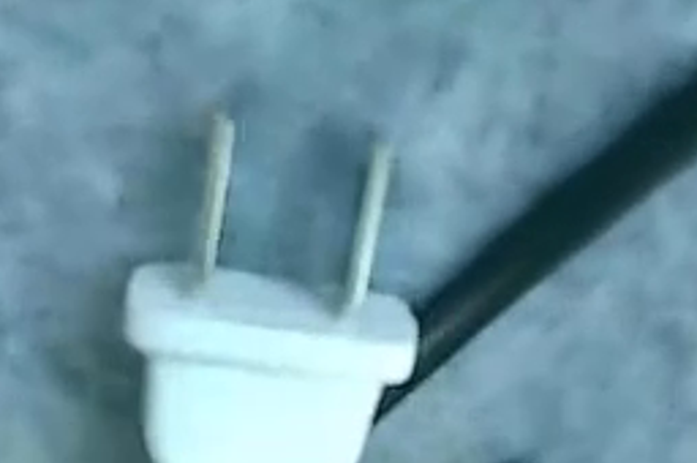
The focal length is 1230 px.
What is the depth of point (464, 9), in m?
0.098
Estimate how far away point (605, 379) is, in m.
0.113
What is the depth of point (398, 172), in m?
0.104
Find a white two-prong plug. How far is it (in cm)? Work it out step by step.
Pixel: (270, 374)
Edge pixels: (145, 421), (380, 393)
Size in the image = sqrt((380 - 145)**2 + (421 - 393)**2) = 237 px
Physical size ~ 2.0 cm
Depth = focal length * physical size / size in the image = 1230 * 2.0 / 237 = 10.4 cm
